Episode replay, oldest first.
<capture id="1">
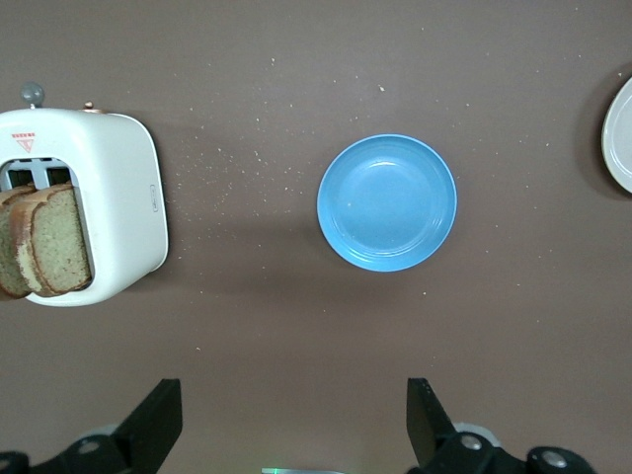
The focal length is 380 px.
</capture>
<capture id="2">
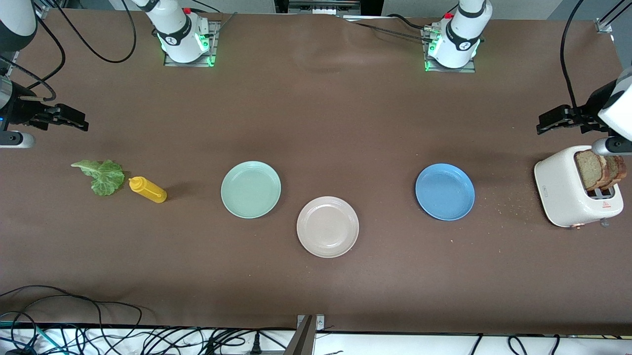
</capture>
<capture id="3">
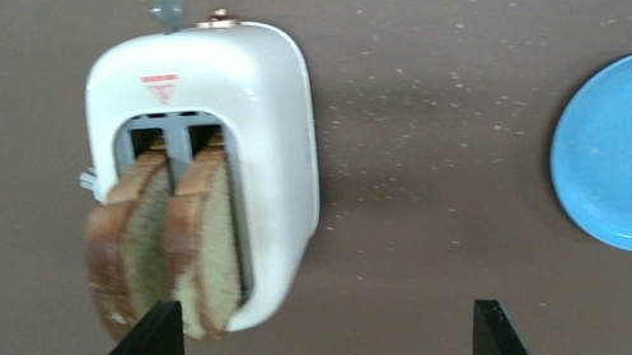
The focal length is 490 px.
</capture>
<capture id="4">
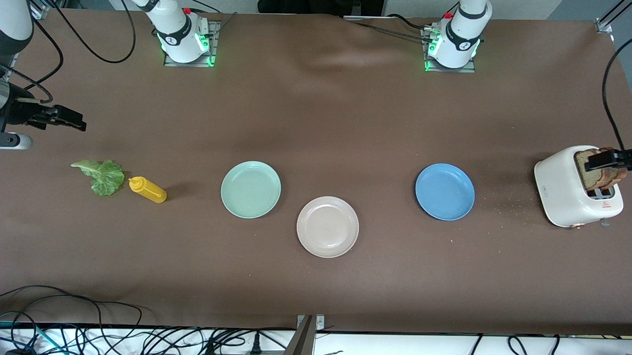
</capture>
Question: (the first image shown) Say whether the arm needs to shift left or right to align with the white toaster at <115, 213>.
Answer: Left.

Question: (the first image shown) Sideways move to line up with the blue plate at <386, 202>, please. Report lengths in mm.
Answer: 108 millimetres to the right.

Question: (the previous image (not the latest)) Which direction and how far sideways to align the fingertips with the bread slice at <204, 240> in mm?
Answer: 80 millimetres to the left.

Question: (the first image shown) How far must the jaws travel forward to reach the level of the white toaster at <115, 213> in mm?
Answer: 275 millimetres.

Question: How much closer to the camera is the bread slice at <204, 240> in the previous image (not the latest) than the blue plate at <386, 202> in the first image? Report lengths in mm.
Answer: 279 millimetres.

